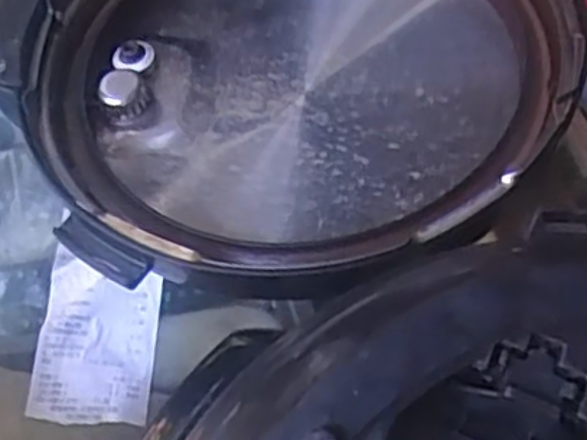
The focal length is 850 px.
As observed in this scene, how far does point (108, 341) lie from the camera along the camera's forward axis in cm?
42.1

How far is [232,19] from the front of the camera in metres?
0.473

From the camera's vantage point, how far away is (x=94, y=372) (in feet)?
1.351

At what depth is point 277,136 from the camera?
430 millimetres

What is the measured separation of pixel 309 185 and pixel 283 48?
0.094 metres

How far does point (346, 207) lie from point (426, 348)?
19.1 cm

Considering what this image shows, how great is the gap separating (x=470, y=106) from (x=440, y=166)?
3.8cm

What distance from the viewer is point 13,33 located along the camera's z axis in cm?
41.5

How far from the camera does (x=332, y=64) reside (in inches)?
17.70

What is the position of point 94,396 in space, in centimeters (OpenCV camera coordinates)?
(-9.4, 8.2, 40.6)

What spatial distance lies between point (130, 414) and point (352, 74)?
7.96 inches

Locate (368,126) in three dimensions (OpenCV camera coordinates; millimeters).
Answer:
(37, -47, 423)

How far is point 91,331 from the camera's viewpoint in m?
0.422

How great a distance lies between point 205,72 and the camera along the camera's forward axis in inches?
17.81

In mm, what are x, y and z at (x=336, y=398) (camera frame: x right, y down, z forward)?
(10, 41, 202)

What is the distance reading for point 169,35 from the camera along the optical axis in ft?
1.541

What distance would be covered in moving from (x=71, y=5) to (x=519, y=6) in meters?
0.231
